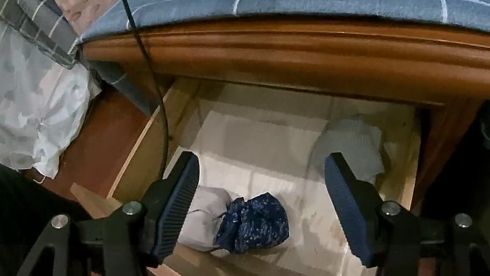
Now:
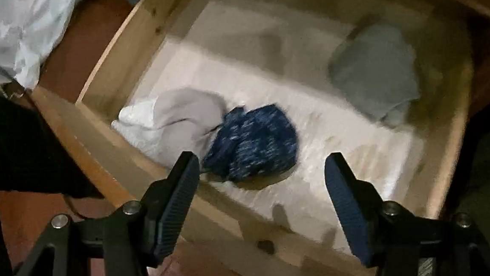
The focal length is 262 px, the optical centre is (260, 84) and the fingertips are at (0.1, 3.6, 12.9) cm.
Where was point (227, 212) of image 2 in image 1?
[232, 274]
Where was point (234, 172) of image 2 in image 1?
[237, 247]
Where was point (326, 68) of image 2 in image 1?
[307, 159]
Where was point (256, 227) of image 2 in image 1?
out of view
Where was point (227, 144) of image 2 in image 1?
[231, 226]
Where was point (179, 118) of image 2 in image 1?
[192, 209]
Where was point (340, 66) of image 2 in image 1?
[318, 155]
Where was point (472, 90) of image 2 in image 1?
[419, 158]
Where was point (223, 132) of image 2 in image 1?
[228, 218]
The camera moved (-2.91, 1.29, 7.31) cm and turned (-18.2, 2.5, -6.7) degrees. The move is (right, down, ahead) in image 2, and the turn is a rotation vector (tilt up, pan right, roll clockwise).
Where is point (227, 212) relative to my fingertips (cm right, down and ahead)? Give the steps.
Same point in image 1: (232, 274)
Lens distortion: too large to triangulate
Estimated depth ≈ 18.3 cm
Right of the camera ≈ -2.5 cm
Down from the camera ≈ 9.8 cm
From the fingertips = (right, down, depth) - fingertips = (-2.5, 9.8, 18.3) - (0.1, 3.6, 12.9) = (-2.6, 6.2, 5.4) cm
Between the fingers? no
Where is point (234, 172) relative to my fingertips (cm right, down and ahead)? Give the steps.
Same point in image 1: (237, 247)
Lens distortion: too large to triangulate
Estimated depth ≈ 20.8 cm
Right of the camera ≈ -2.2 cm
Down from the camera ≈ 7.3 cm
From the fingertips = (right, down, depth) - fingertips = (-2.2, 7.3, 20.8) - (0.1, 3.6, 12.9) = (-2.3, 3.7, 7.9) cm
Between the fingers? no
